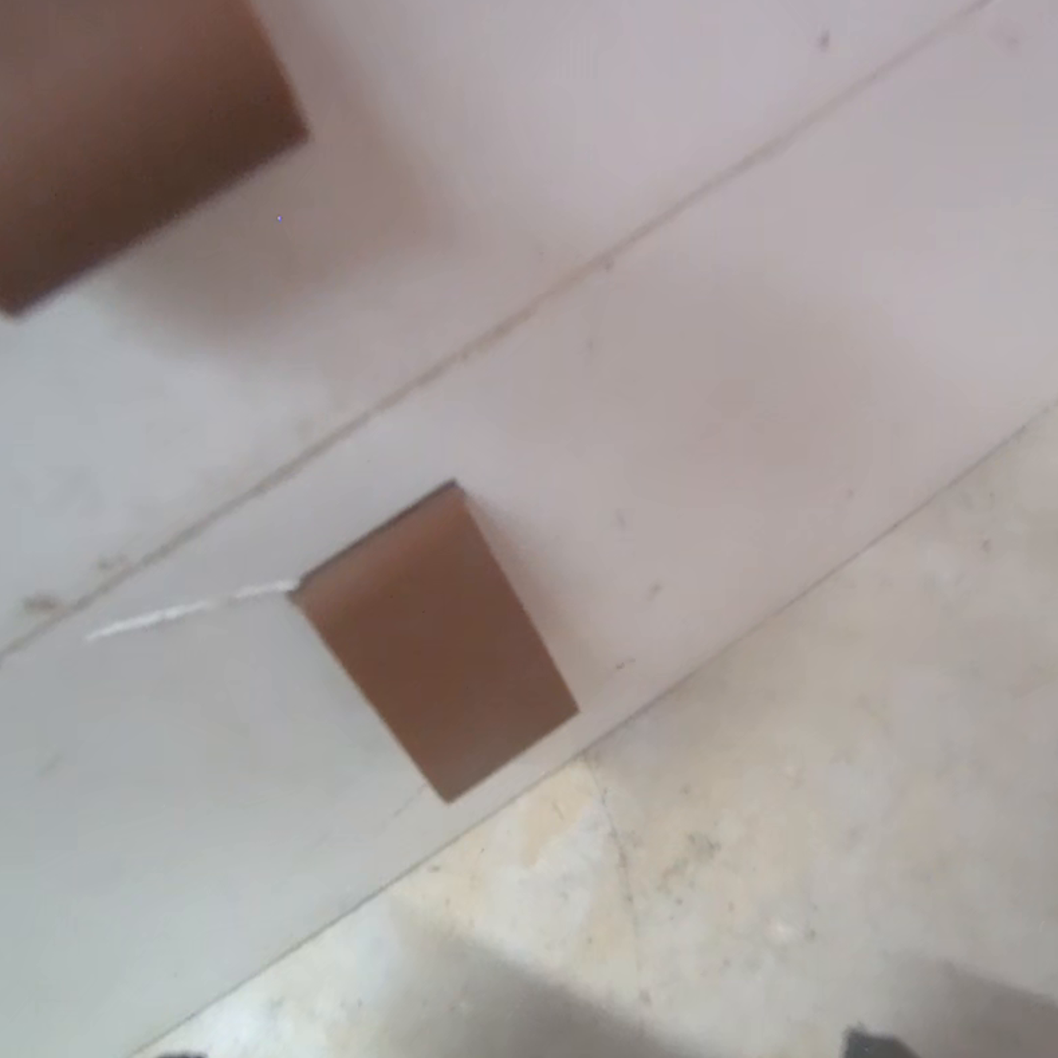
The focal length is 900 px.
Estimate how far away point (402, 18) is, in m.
0.063
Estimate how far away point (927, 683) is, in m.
0.132
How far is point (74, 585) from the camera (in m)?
0.077
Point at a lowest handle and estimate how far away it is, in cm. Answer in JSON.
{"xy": [437, 645], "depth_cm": 9.8}
